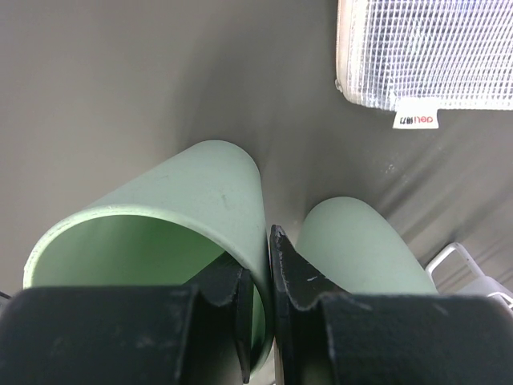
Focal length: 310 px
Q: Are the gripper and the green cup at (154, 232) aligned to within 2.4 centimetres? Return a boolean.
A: False
